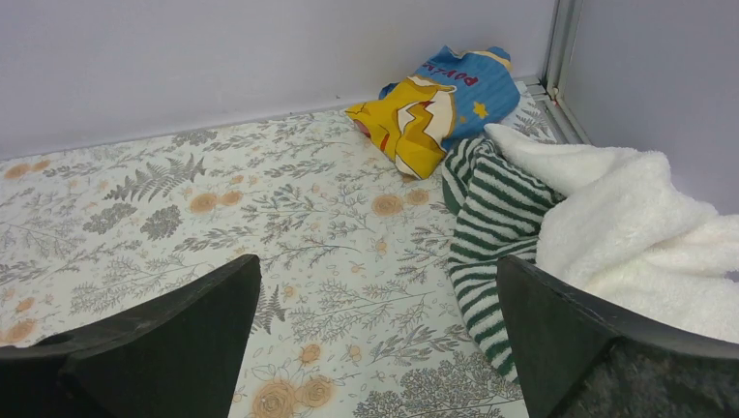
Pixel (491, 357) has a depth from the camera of 0.362 m.
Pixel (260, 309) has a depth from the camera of 0.463 m.
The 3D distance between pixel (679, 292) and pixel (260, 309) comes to 0.385 m.
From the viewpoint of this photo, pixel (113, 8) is 0.600 m away.
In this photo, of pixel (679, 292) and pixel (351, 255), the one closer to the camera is pixel (679, 292).
